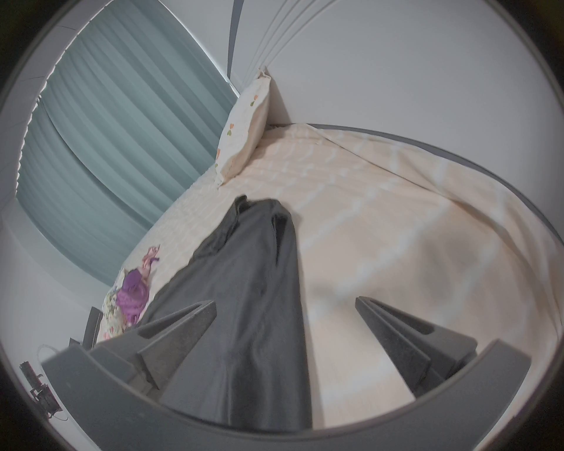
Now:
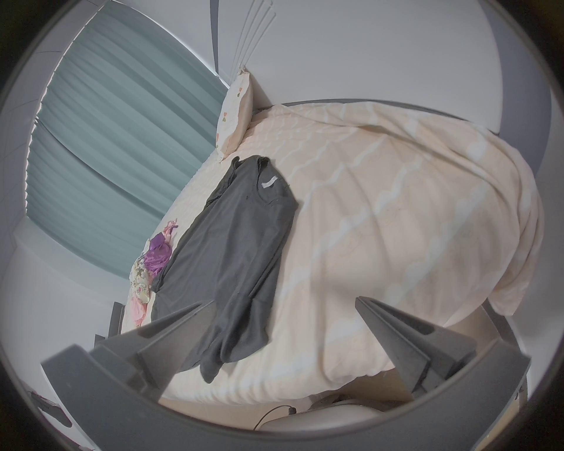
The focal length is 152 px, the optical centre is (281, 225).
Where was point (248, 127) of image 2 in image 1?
[258, 146]
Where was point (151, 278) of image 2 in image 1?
[124, 321]
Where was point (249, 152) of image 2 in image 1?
[259, 185]
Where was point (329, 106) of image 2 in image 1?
[401, 147]
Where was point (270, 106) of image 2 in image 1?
[288, 123]
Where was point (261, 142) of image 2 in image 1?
[277, 173]
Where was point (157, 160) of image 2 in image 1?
[152, 166]
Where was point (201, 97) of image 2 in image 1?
[208, 104]
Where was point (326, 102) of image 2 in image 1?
[390, 138]
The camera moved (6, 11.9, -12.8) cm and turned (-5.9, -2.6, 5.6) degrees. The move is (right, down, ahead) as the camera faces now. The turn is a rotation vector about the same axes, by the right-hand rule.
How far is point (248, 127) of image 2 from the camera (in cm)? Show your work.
In image 1: (258, 146)
Lens distortion: too large to triangulate
Estimated depth ≈ 68.9 cm
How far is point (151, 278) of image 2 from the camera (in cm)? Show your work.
In image 1: (124, 321)
Lens distortion: too large to triangulate
Estimated depth ≈ 54.2 cm
